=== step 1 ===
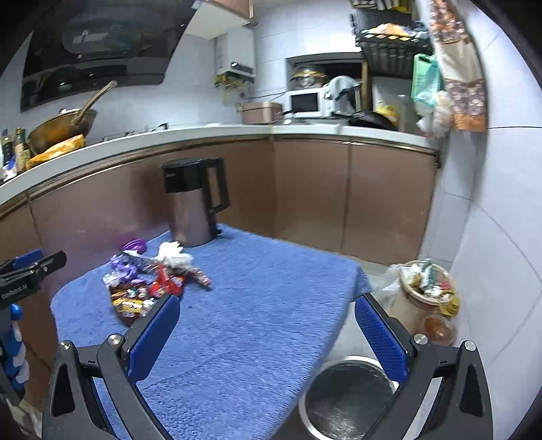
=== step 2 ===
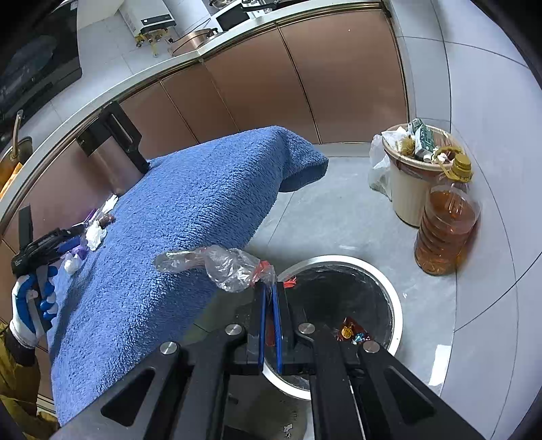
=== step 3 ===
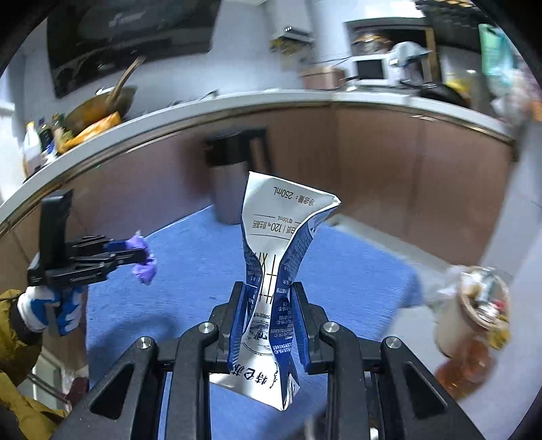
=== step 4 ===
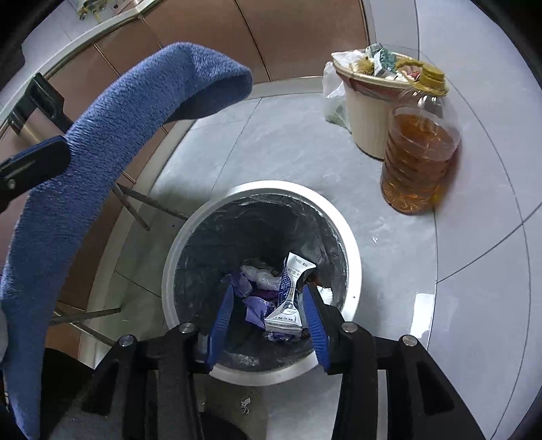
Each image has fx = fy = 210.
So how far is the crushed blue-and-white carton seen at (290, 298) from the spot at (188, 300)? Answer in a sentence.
That's roughly 5.8 inches.
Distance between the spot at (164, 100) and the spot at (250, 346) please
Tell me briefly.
Around 12.9 inches, point to point.
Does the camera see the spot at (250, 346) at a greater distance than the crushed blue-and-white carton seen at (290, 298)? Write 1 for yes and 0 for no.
0
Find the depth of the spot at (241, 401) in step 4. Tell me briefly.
Roughly 13.3 inches.
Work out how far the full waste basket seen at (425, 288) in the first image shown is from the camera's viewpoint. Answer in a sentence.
The depth is 24.3 inches.
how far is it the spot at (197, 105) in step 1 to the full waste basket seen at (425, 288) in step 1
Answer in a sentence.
I'd say 66.1 inches.
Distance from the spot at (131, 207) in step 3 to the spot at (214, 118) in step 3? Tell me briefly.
Looks like 14.5 inches.
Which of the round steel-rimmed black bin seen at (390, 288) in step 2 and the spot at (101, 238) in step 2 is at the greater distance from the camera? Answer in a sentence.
That would be the spot at (101, 238) in step 2.
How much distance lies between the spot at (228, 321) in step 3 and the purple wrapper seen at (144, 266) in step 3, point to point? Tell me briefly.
approx 8.4 inches
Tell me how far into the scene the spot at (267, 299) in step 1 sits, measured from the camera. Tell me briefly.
Close to 14.8 inches.
